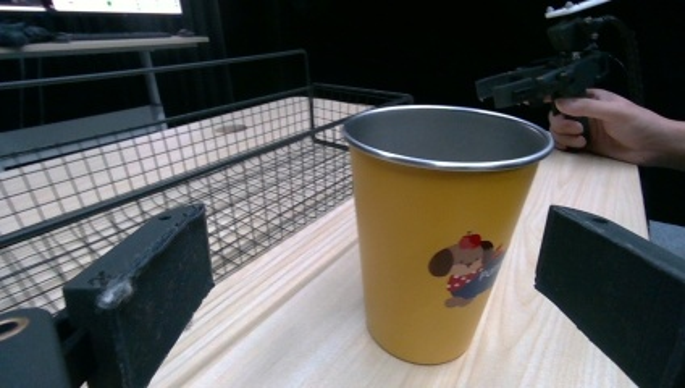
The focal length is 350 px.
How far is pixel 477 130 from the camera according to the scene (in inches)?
7.08

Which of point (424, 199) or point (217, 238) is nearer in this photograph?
point (424, 199)

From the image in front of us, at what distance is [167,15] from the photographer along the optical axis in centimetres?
190.3

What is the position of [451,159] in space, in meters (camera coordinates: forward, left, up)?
(0.190, -0.059, 0.019)

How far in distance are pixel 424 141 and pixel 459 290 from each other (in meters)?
0.08

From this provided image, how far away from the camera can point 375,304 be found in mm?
169

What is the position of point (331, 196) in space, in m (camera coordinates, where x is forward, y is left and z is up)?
(0.340, 0.010, -0.002)

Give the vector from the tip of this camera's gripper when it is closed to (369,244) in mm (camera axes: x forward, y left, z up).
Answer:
(40, -2, -15)

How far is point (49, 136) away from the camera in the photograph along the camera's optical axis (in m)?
1.65

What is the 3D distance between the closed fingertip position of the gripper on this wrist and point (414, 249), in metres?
0.03

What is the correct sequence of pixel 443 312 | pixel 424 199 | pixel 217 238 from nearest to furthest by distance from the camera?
pixel 424 199
pixel 443 312
pixel 217 238

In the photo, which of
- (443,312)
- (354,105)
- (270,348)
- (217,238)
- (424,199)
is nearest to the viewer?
(424,199)

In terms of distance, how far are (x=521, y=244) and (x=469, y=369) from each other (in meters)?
0.13

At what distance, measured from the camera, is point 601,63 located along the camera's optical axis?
383 mm

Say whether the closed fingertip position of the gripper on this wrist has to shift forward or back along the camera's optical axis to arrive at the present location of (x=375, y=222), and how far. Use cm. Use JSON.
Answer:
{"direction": "forward", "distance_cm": 2.9}

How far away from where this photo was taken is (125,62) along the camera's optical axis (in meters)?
1.90

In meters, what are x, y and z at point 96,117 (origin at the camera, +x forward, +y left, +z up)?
(1.828, 1.296, 0.405)

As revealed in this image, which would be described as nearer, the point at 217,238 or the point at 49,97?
the point at 217,238

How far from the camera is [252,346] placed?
185 mm

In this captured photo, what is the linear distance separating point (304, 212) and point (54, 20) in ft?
6.25

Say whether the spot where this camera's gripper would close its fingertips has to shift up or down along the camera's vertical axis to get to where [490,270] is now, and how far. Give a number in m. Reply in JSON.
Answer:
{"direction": "down", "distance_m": 0.024}

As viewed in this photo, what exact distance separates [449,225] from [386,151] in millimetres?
69

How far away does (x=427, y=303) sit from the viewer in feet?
0.49

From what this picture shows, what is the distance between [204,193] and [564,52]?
1.409 feet

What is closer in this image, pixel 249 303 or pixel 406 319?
pixel 406 319

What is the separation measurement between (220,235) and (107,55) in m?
2.06

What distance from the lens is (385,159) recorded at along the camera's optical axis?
0.12 m
